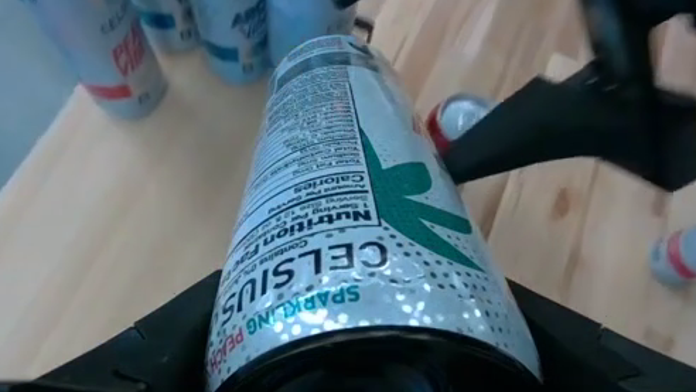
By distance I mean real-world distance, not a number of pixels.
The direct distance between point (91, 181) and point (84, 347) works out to 0.120 m.
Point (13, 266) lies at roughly 0.301 m from the camera.
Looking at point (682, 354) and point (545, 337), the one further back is point (682, 354).
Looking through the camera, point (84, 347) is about 0.290 m away.
